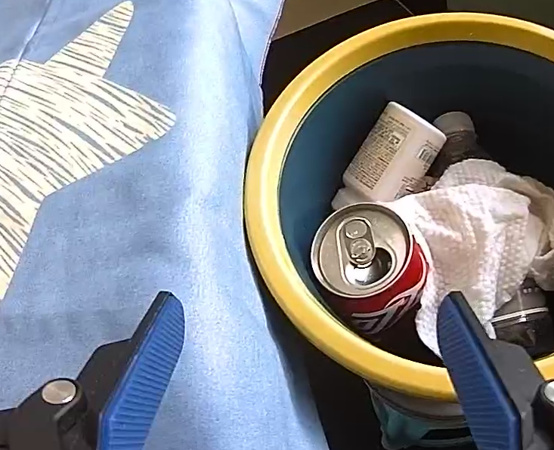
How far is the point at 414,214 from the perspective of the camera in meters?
0.256

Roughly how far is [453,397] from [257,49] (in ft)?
0.982

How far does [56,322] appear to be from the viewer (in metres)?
0.178

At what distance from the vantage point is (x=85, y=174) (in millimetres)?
215

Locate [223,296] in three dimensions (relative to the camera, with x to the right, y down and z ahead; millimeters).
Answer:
(-20, 27, 173)

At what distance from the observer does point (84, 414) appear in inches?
3.00

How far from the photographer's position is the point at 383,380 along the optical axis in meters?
0.177

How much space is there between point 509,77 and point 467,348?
9.46 inches

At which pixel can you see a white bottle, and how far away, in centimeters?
(393, 151), 28.5 centimeters

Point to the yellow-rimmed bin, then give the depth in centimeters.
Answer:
(465, 29), 26.1 centimeters

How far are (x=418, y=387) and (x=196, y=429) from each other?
86 millimetres

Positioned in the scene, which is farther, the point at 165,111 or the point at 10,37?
the point at 10,37

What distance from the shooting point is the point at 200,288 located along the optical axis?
0.552 ft

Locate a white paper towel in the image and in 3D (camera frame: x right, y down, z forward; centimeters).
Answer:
(487, 235), at (11.5, 0.7, 23.7)

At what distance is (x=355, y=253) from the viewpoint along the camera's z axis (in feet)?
0.792

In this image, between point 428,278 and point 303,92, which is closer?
point 428,278

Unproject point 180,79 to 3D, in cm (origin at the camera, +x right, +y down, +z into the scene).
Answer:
(-5.1, -7.5, 23.1)

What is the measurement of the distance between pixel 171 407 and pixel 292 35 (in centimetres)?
133.5

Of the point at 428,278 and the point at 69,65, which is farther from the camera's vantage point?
the point at 69,65

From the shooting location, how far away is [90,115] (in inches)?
9.39

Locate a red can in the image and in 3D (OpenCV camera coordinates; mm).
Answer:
(371, 264), at (49, 21, 237)
